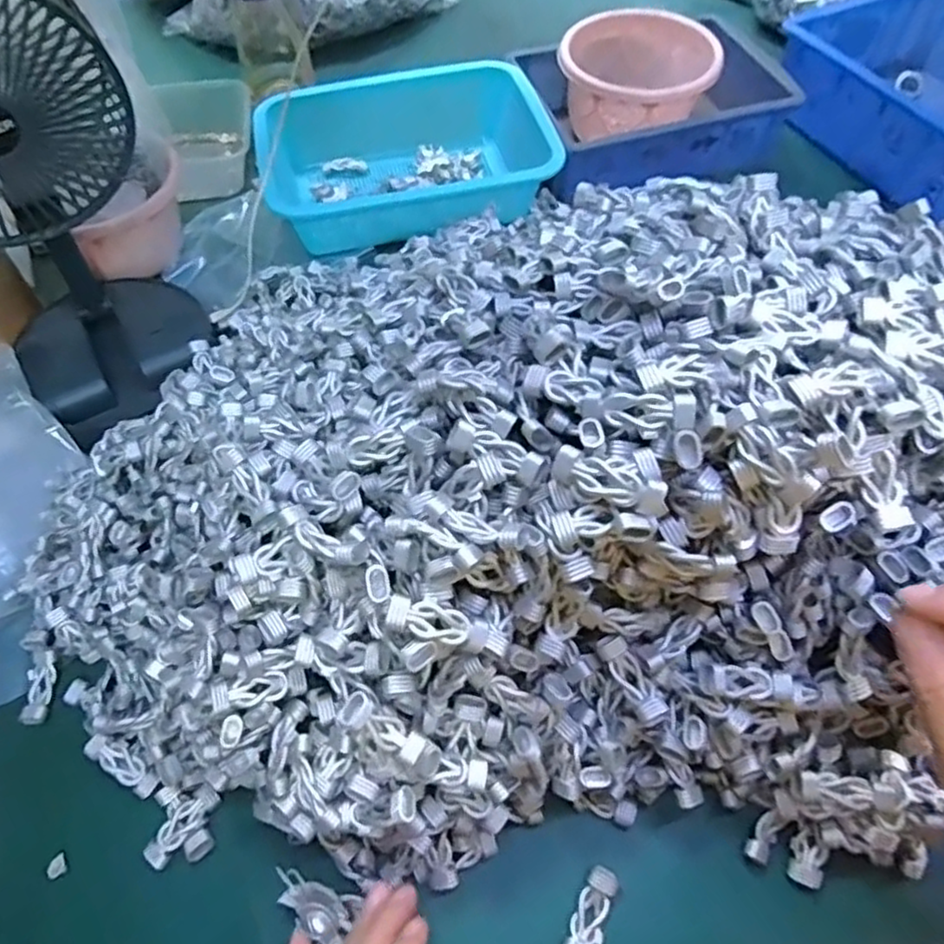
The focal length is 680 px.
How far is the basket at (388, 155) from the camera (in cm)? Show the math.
Opposite edges: (265, 189), (561, 137)
Real size ≈ 29.3 cm
Apparent size = sqrt((561 - 265)^2 + (189 - 137)^2) = 301 px
Distance from the camera = focal length * real size / apparent size = 680 * 29.3 / 301 = 66.2 cm
